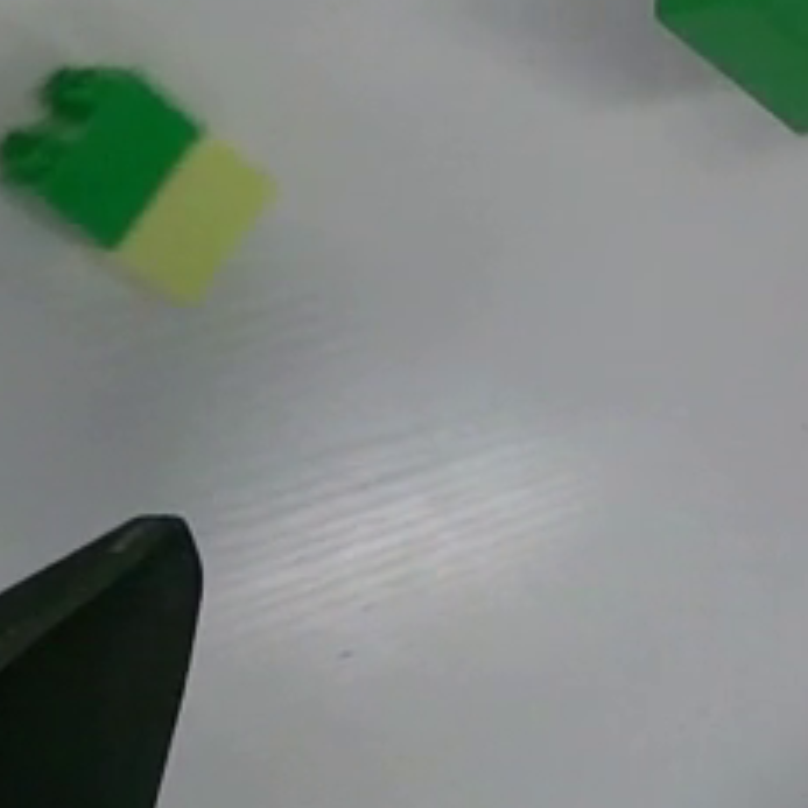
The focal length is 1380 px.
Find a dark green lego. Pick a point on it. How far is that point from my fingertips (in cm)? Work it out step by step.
Where the fingertips would meet: pixel (493, 558), depth ≈ 14.9 cm
Dark green lego: pixel (110, 138), depth ≈ 26.4 cm
Ahead = object depth − fingertip depth = 26.4 − 14.9 = 11.5 cm
Right of the fingertips ≈ -7.8 cm
Down from the fingertips ≈ -6.8 cm
Straight-line distance = √(ahead² + right² + down²) = √(11.5² + (-7.8)² + (-6.8)²) = 15.5 cm
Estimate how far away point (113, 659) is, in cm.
12.4
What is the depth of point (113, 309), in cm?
30.1
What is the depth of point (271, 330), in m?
0.324
